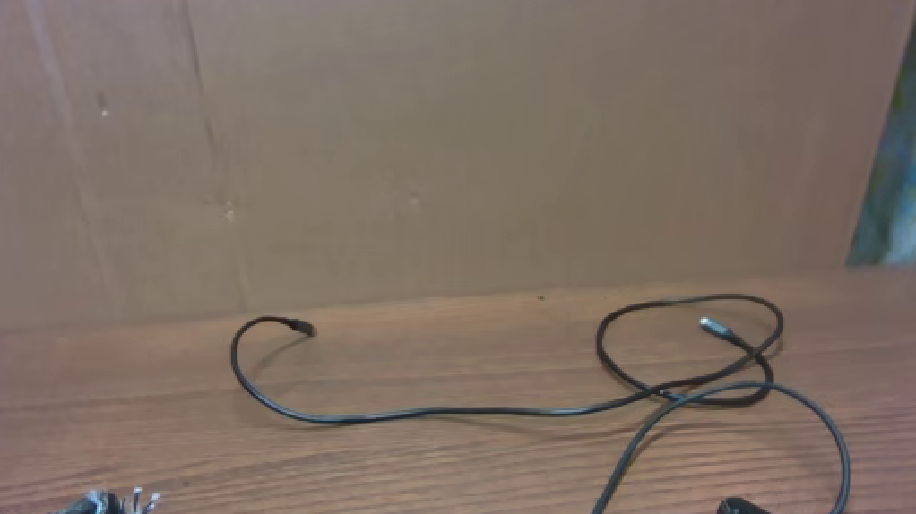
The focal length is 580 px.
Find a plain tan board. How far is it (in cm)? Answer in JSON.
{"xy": [502, 142], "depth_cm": 58.2}
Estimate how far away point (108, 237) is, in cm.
60.9
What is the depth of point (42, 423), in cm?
47.0
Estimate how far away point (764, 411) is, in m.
0.421
